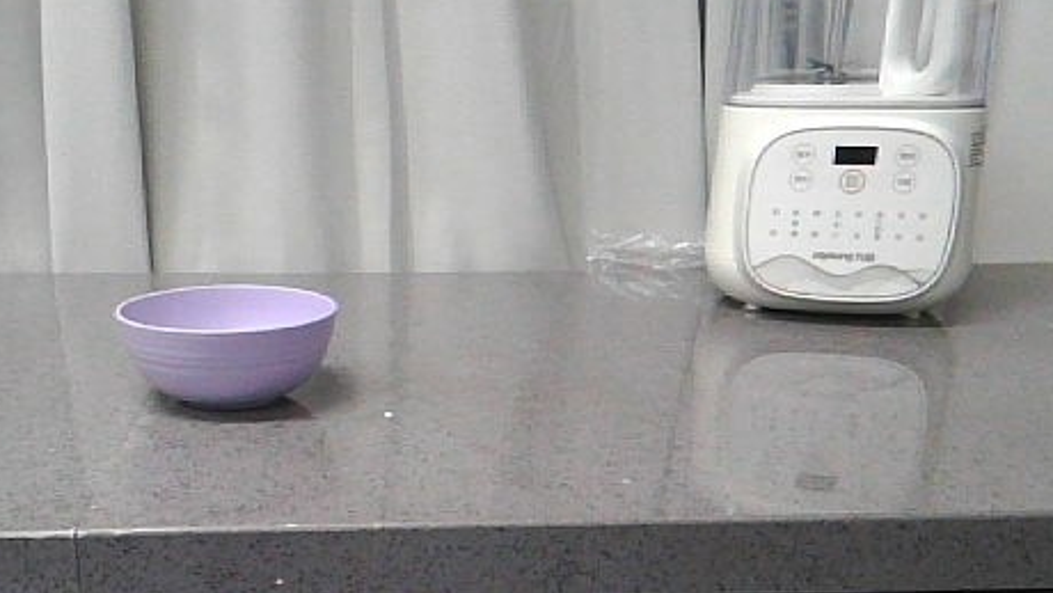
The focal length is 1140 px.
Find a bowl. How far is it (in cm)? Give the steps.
Position in the image: (223, 346)
Opposite edges: (129, 346), (326, 346)
Size in pixels = 326 − 129 = 197 px
True size ≈ 11.4 cm
Depth = focal length × true size / size in pixels = 1140 × 11.4 / 197 = 66.0 cm
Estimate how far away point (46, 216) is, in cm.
111.1
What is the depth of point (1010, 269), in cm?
114.9
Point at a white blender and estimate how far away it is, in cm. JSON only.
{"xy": [852, 117], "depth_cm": 86.2}
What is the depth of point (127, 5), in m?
1.042
